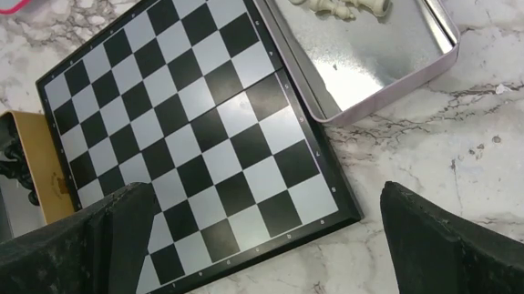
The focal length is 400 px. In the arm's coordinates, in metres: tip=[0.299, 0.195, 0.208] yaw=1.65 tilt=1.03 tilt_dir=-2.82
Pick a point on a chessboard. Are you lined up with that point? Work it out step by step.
Chessboard: at (176, 111)
Where the gripper would land if lowered vertically: (361, 186)
Offset right in the image ≈ -0.171 m
Offset up in the image ≈ 0.073 m
Image right, in the arm's axes = (cos(yaw), sin(yaw)) = (cos(1.65), sin(1.65)) = (-0.079, 0.997)
Image up, in the arm's axes = (-sin(yaw), cos(yaw)) = (-0.997, -0.079)
Move = offset right * image right + offset up * image up = -0.171 * (-0.079, 0.997) + 0.073 * (-0.997, -0.079) = (-0.059, -0.176) m
Goal = tip + move = (0.299, 0.195) + (-0.059, -0.176) = (0.240, 0.019) m
Distance to move = sqrt((-0.059)^2 + (-0.176)^2) = 0.186 m
Lined up (within 0.02 m)? 0.186 >= 0.02, so no
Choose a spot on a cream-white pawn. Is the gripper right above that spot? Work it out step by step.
Cream-white pawn: at (321, 4)
Where the gripper would land if lowered vertically: (361, 186)
Offset right in the image ≈ -0.024 m
Offset up in the image ≈ 0.151 m
Image right, in the arm's axes = (cos(yaw), sin(yaw)) = (cos(1.65), sin(1.65)) = (-0.079, 0.997)
Image up, in the arm's axes = (-sin(yaw), cos(yaw)) = (-0.997, -0.079)
Move = offset right * image right + offset up * image up = -0.024 * (-0.079, 0.997) + 0.151 * (-0.997, -0.079) = (-0.149, -0.036) m
Goal = tip + move = (0.299, 0.195) + (-0.149, -0.036) = (0.150, 0.159) m
Distance to move = sqrt((-0.149)^2 + (-0.036)^2) = 0.153 m
Lined up (within 0.02 m)? 0.153 >= 0.02, so no
